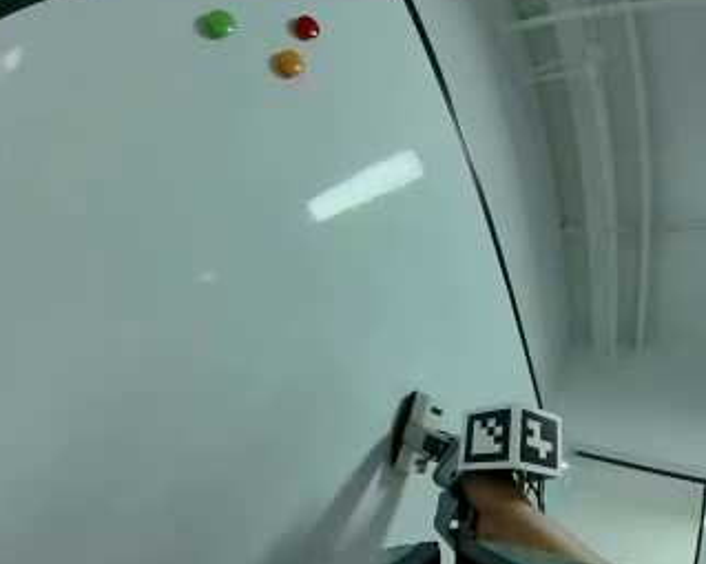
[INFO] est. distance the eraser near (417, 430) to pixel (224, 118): 15.2 inches
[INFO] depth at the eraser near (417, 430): 14.7 inches
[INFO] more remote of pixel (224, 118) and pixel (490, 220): pixel (490, 220)
